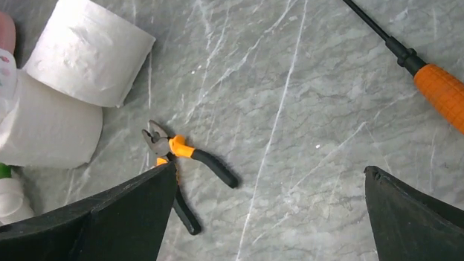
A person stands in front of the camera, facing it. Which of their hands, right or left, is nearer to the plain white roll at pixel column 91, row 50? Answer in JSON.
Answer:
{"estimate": "right"}
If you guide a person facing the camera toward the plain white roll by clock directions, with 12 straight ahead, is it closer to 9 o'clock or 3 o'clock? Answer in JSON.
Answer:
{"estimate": "3 o'clock"}
